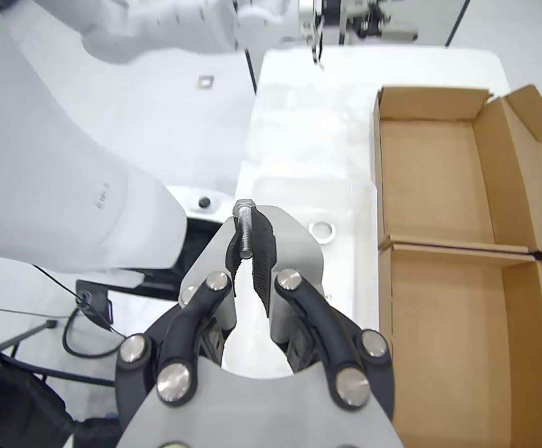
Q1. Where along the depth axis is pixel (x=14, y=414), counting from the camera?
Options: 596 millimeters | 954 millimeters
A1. 596 millimeters

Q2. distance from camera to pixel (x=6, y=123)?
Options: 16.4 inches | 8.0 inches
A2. 8.0 inches

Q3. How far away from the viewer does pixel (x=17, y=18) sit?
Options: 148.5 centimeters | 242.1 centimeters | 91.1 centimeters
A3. 242.1 centimeters

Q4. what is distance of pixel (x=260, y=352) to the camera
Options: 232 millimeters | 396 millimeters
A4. 396 millimeters

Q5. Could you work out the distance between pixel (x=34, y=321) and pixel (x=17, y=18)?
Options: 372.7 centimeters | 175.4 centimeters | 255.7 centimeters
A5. 372.7 centimeters

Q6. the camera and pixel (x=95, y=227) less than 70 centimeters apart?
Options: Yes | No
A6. Yes

